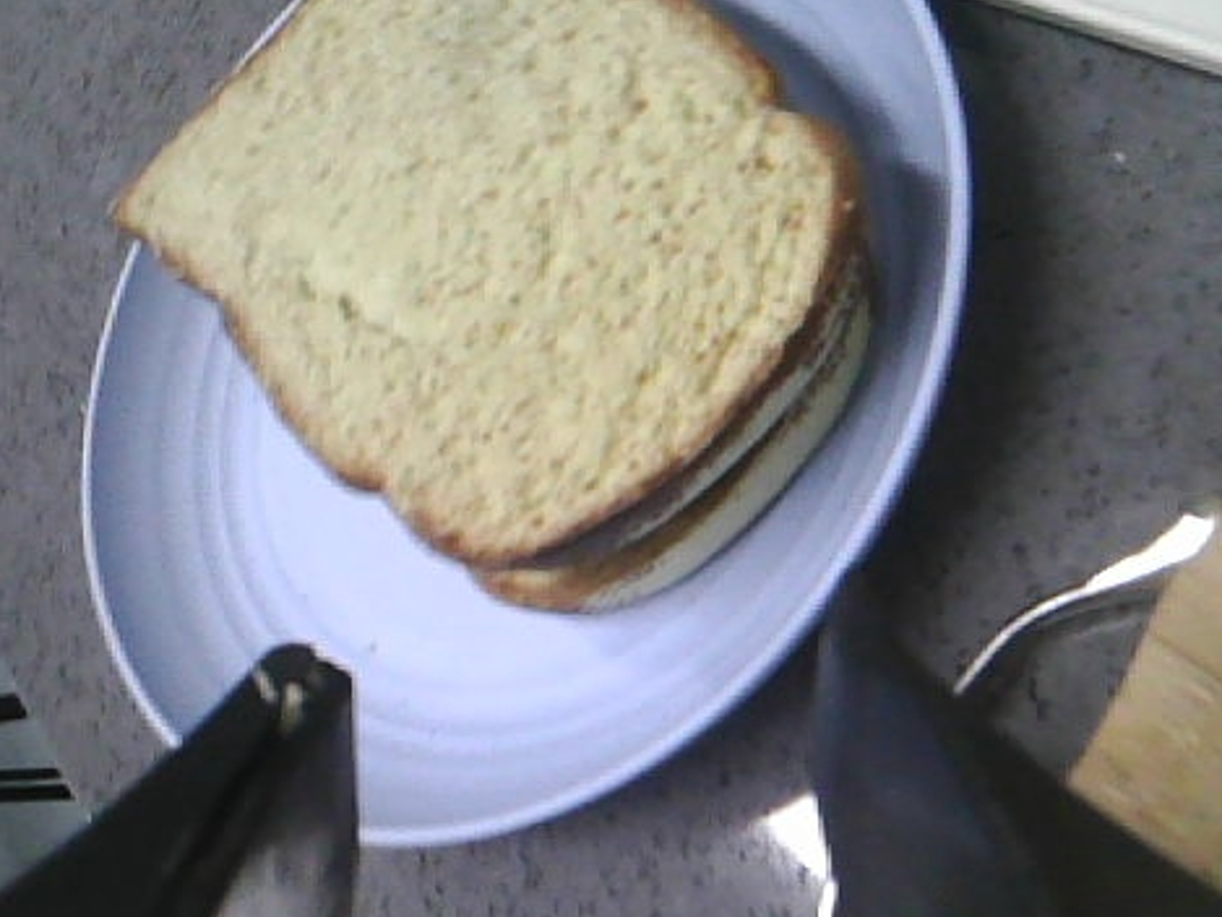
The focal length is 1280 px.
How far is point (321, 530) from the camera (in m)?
0.30
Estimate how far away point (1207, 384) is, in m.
0.21
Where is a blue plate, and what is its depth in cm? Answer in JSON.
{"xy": [423, 681], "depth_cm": 27.1}
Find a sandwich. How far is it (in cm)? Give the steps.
Pixel: (509, 212)
Edges: (322, 455), (710, 12)
Apparent span = sqrt((710 - 322)**2 + (455 - 12)**2) = 589 px
Actual span ~ 10.4 cm
Depth = focal length * actual span / apparent span = 1280 * 10.4 / 589 = 22.6 cm
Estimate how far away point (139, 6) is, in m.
0.44
